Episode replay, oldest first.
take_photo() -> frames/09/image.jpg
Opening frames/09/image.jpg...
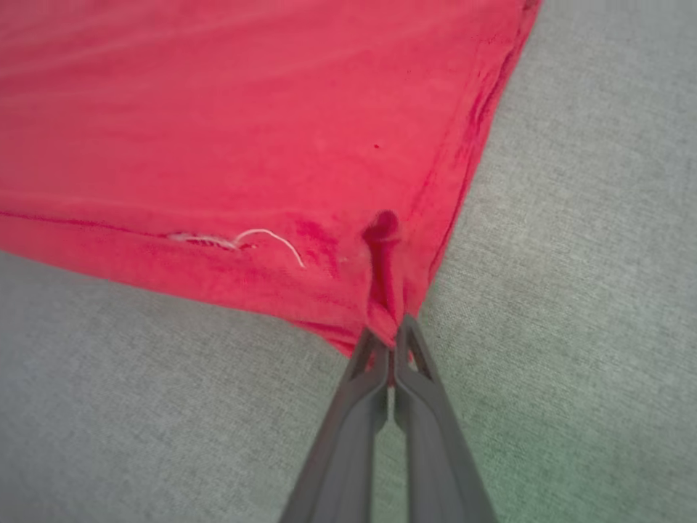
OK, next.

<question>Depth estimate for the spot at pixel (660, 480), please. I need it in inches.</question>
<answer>About 4.2 in from the camera.</answer>
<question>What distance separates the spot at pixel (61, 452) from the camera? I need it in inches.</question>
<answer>Looks like 5.9 in.</answer>
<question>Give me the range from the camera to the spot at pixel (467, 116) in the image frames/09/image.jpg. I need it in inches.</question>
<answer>6.0 in.</answer>
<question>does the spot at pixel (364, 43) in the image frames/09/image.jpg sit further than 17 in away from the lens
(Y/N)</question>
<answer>N.</answer>
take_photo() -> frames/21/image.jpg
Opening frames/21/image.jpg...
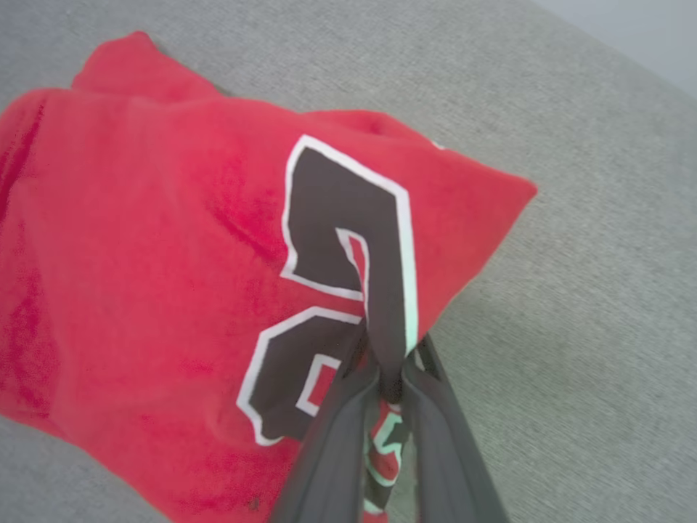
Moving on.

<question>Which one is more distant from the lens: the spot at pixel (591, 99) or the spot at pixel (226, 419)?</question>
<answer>The spot at pixel (591, 99), it's more distant.</answer>
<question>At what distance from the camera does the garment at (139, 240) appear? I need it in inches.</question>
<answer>The garment at (139, 240) sits about 6.6 in away.</answer>
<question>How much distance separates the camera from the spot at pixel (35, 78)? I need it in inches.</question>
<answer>About 8.1 in.</answer>
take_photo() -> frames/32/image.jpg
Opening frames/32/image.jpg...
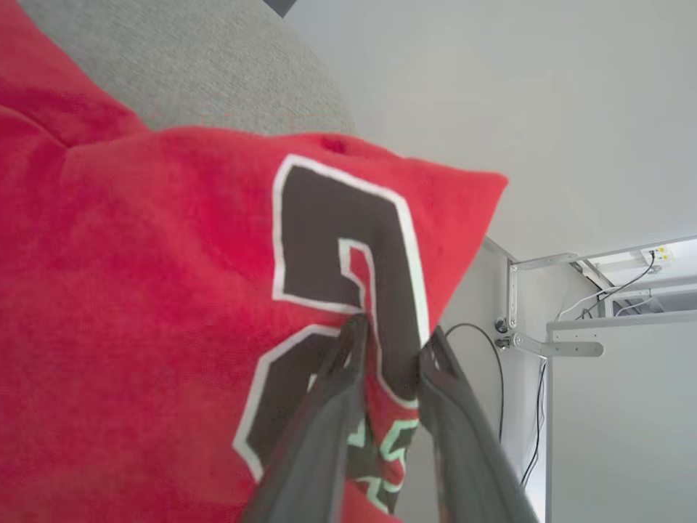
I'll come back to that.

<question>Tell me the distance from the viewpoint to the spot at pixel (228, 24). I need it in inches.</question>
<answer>Roughly 9.3 in from the viewpoint.</answer>
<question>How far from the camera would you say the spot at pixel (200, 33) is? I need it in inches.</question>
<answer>It's roughly 8.6 in from the lens.</answer>
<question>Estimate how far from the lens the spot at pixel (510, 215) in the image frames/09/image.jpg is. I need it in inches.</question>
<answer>Depth: 5.7 in.</answer>
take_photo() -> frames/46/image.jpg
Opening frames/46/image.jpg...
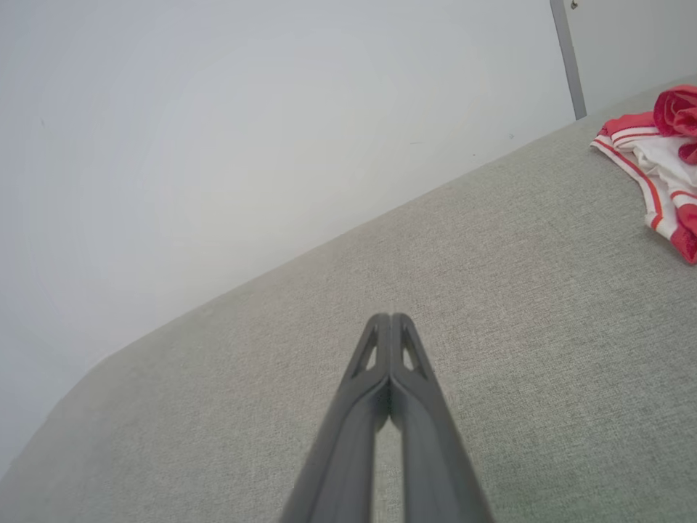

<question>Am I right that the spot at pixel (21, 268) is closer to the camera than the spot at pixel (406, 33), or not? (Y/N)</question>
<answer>N.</answer>
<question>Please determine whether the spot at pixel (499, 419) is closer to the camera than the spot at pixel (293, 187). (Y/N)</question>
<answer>Y.</answer>
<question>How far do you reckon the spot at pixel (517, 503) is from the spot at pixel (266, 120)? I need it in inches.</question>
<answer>The distance is about 21.9 in.</answer>
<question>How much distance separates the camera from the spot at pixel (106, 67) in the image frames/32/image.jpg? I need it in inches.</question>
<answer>The spot at pixel (106, 67) in the image frames/32/image.jpg sits about 7.0 in away.</answer>
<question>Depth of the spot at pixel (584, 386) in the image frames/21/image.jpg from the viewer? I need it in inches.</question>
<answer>I'd estimate 6.1 in.</answer>
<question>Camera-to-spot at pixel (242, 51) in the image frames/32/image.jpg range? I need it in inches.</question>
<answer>Around 9.4 in.</answer>
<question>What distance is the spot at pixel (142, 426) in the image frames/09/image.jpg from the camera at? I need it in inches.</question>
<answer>5.7 in or so.</answer>
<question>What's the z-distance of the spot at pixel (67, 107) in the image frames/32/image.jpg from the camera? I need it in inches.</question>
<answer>About 6.0 in from the camera.</answer>
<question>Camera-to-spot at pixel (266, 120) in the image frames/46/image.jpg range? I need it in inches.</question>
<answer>Approximately 21.9 in.</answer>
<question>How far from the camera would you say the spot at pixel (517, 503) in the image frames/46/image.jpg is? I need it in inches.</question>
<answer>It's 5.6 in away.</answer>
